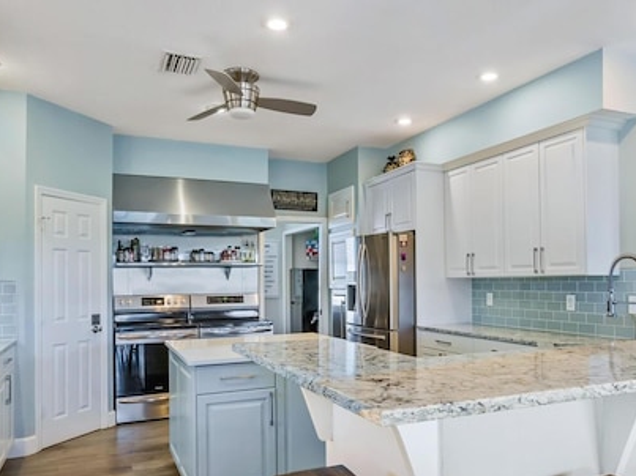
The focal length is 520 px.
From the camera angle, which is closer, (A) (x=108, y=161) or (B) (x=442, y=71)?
(B) (x=442, y=71)

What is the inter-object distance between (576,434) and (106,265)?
424cm

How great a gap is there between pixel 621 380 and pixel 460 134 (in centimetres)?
356

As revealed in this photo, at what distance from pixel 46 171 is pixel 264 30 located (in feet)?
7.44

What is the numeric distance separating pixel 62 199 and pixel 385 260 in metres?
2.84

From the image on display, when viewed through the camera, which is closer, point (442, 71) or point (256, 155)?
point (442, 71)

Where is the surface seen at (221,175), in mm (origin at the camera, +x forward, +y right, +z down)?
(5543, -998, -636)

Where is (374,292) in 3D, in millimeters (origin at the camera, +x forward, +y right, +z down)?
(5046, 560, 541)

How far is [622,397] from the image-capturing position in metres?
1.42

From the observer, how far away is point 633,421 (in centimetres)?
140

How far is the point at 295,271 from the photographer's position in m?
7.95

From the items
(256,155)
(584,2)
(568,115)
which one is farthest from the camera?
(256,155)

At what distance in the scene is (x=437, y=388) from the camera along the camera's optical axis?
115cm

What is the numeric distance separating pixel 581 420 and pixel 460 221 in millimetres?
3190

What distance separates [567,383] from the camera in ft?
3.89

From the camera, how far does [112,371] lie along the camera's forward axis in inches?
187

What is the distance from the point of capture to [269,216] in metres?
5.37

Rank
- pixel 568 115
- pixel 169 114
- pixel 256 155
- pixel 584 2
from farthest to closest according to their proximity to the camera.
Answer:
pixel 256 155
pixel 169 114
pixel 568 115
pixel 584 2

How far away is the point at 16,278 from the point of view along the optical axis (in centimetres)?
398

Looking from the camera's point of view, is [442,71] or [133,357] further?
[133,357]

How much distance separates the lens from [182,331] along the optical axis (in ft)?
16.8

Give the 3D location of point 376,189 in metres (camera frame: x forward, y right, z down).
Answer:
(5.37, 0.60, -0.48)

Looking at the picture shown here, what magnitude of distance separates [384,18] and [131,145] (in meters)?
3.24
